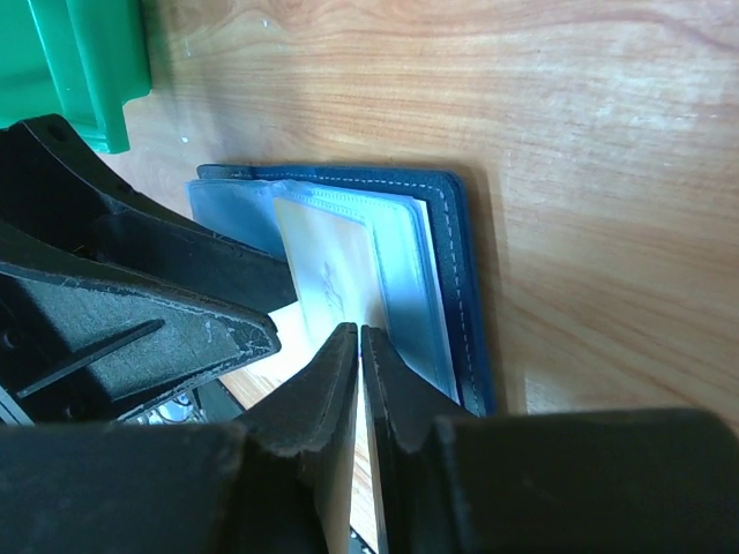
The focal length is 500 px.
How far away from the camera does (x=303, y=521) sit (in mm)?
61

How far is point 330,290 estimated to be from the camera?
0.527 feet

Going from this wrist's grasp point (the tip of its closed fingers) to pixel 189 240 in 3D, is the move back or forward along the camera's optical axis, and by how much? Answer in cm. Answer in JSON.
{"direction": "forward", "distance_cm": 3.1}

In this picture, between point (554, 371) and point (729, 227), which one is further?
point (554, 371)

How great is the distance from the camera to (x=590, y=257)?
0.299 ft

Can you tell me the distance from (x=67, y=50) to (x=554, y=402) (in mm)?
214

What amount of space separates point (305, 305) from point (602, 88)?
125mm

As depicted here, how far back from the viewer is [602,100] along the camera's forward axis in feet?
0.256

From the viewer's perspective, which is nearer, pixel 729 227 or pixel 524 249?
pixel 729 227

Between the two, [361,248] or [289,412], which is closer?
[289,412]

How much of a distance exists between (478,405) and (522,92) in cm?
7.5

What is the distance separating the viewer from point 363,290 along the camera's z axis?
14.4 cm

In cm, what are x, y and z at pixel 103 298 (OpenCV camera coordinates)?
(-8.0, 0.6, 14.9)

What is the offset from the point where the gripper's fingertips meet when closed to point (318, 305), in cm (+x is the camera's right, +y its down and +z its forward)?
(-1.1, -0.7, 2.2)

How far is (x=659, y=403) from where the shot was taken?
0.092m

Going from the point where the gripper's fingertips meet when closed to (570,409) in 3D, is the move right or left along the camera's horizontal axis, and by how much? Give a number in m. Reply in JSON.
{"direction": "right", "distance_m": 0.051}

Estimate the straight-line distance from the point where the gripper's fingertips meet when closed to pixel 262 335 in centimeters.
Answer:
2.6

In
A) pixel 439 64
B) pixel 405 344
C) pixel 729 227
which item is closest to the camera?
pixel 729 227

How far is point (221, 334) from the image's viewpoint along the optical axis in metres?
0.152

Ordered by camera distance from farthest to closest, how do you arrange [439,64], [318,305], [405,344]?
[318,305], [405,344], [439,64]

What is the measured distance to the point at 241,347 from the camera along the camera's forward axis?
0.154 m

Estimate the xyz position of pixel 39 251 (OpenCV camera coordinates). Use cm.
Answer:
(-9.6, -0.8, 14.3)

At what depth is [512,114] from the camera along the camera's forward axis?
0.302ft

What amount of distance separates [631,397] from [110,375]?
15.2 cm

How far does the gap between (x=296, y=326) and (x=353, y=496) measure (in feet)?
0.328

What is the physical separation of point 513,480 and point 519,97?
7.6 cm

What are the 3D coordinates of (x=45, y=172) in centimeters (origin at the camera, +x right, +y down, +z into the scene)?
(-11.7, -3.8, 17.6)
